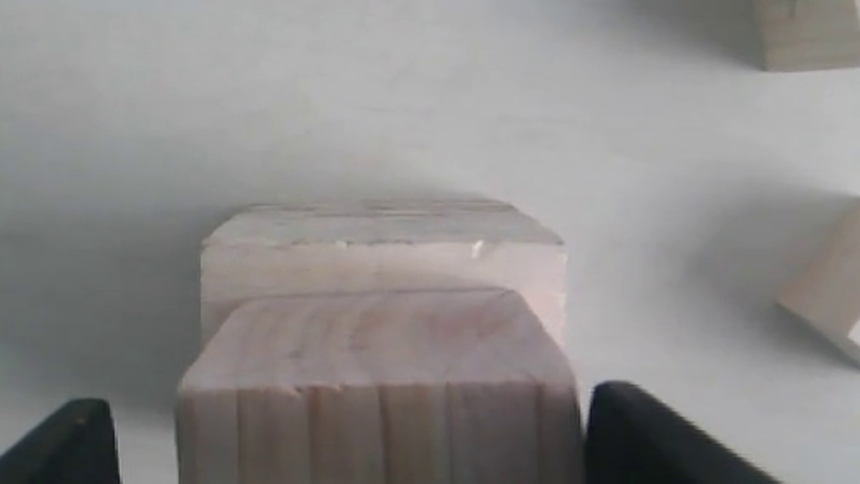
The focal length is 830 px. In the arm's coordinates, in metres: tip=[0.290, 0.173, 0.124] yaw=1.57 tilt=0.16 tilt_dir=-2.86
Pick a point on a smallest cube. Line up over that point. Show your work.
Smallest cube: at (835, 292)
Going straight down, the gripper lands at: (346, 454)
Error right in the image: about 0.133 m
Error up in the image: about -0.006 m, after correcting for the viewing angle (in raw pixels, the point is above the landing spot)
Image right, in the arm's axes = (cos(yaw), sin(yaw)) = (cos(1.57), sin(1.57)) = (0.001, 1.000)
Image up, in the arm's axes = (-sin(yaw), cos(yaw)) = (-1.000, 0.001)
Move = error right * image right + error up * image up = 0.133 * (0.001, 1.000) + (-0.006) * (-1.000, 0.001) = (0.006, 0.133) m
Target = tip + move = (0.290, 0.173) + (0.006, 0.133) = (0.296, 0.306) m
Distance to move = sqrt(0.006^2 + 0.133^2) = 0.133 m
Lined up to begin with (within 0.02 m)? 0.133 >= 0.02, so no
